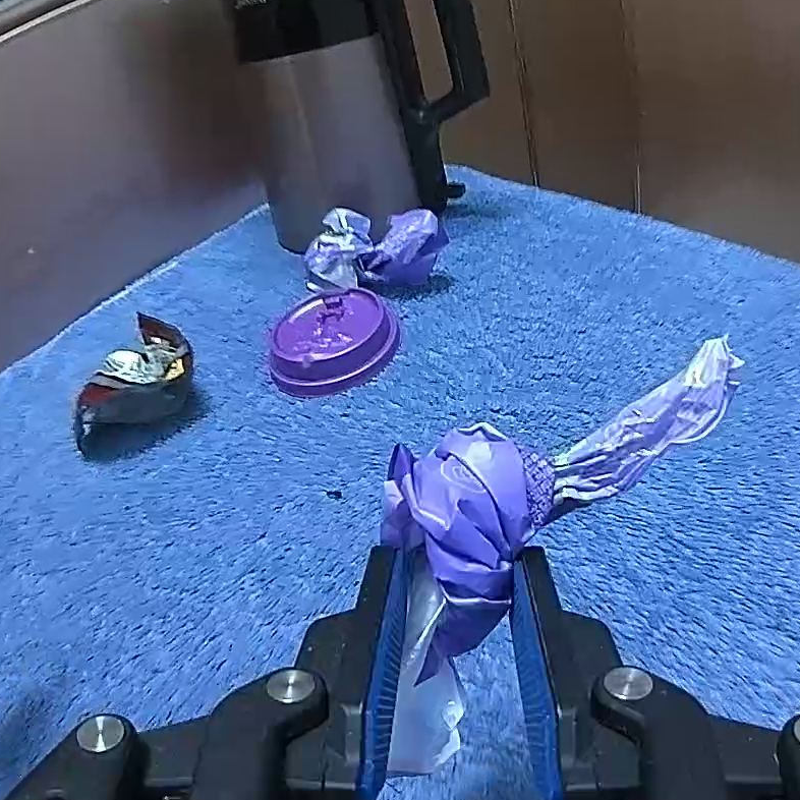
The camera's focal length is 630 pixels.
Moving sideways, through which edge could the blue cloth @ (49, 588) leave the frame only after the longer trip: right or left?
right
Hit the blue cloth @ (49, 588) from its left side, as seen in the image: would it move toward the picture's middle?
yes
